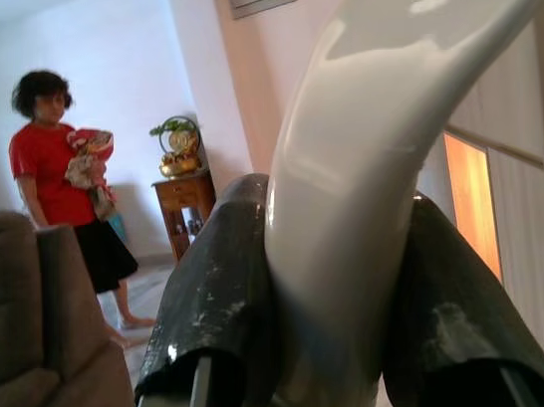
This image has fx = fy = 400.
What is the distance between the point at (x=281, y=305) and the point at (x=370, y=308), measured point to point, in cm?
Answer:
Looks like 1.4 centimeters.
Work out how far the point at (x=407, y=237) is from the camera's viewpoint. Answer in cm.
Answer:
I'd estimate 6.4 centimeters.
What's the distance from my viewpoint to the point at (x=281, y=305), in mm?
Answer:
Approximately 64 millimeters.
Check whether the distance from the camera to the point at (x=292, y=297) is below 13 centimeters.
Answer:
Yes
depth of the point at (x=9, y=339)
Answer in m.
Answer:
That's 0.939 meters.
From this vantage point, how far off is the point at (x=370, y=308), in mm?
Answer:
63 millimeters.
